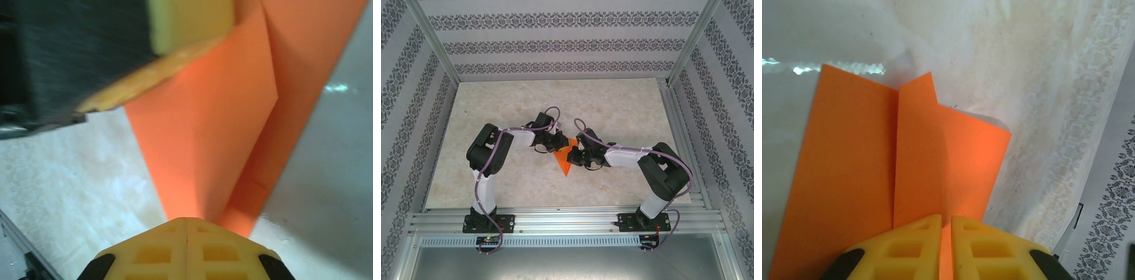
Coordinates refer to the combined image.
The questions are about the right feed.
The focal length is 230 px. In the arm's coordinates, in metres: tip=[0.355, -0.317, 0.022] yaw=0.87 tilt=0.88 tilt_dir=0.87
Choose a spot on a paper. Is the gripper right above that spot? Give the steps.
Paper: pixel (855, 170)
Spot straight below the gripper: (938, 220)
Gap right in the picture ≈ -0.030 m
Gap up in the picture ≈ 0.040 m
Picture right, in the arm's axes = (cos(yaw), sin(yaw)) = (cos(0.87), sin(0.87)) = (0.645, 0.764)
Picture up, in the arm's axes = (-sin(yaw), cos(yaw)) = (-0.764, 0.645)
Move = gap right * picture right + gap up * picture up = -0.030 * (0.645, 0.764) + 0.040 * (-0.764, 0.645) = (-0.050, 0.003) m
Target = tip + move = (0.355, -0.317) + (-0.050, 0.003) = (0.305, -0.314) m
Length of the move = sqrt((-0.050)^2 + 0.003^2) = 0.050 m
Lined up (within 0.02 m)? 0.050 >= 0.02, so no
